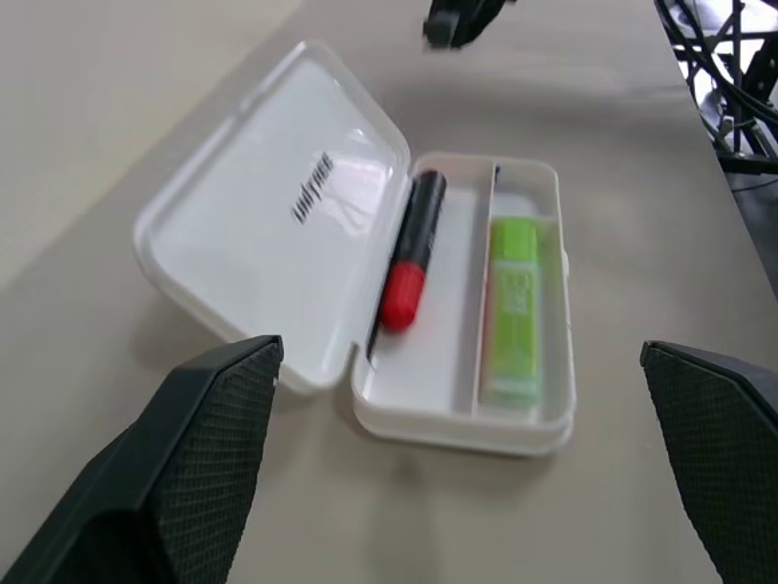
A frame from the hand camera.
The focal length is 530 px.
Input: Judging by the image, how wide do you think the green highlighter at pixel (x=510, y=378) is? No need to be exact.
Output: To grasp the green highlighter at pixel (x=510, y=378), the gripper must open about 0.02 m.
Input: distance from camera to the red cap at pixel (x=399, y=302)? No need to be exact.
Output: The red cap at pixel (x=399, y=302) lies at roughly 0.24 m from the camera.
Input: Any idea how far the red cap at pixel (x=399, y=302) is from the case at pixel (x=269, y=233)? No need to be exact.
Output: The vector from the red cap at pixel (x=399, y=302) to the case at pixel (x=269, y=233) has a length of 0.06 m.
